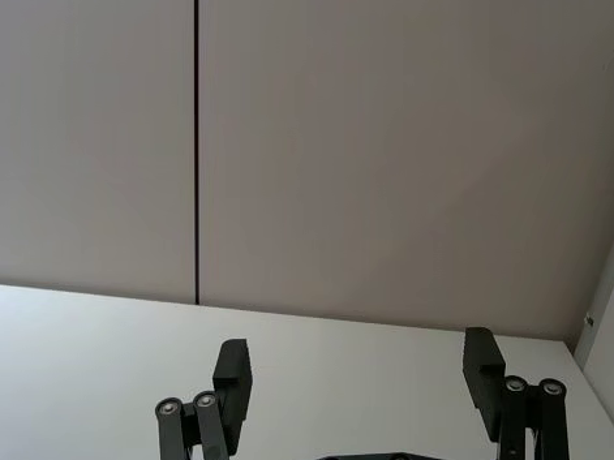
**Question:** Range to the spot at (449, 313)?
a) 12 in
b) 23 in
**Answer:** b

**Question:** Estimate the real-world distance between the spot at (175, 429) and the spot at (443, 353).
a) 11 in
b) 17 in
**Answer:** b

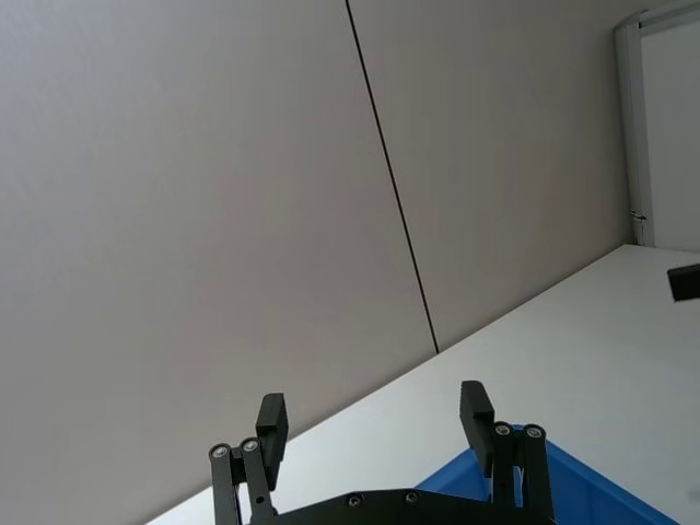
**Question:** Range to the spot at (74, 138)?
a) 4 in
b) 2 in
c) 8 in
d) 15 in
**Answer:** d

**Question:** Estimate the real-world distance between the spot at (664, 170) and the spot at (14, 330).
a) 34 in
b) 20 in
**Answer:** a

